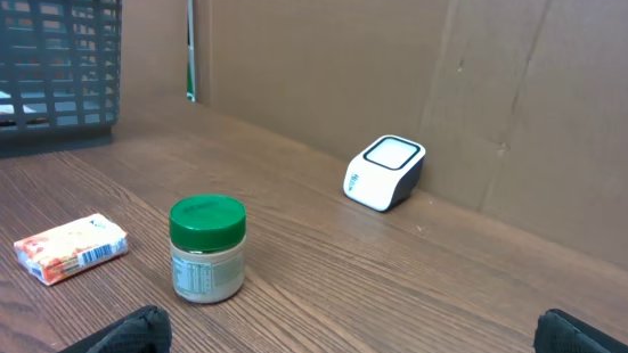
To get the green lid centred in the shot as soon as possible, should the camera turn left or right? left
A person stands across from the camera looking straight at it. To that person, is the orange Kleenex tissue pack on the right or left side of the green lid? right
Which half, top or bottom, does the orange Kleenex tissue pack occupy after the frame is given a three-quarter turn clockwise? bottom
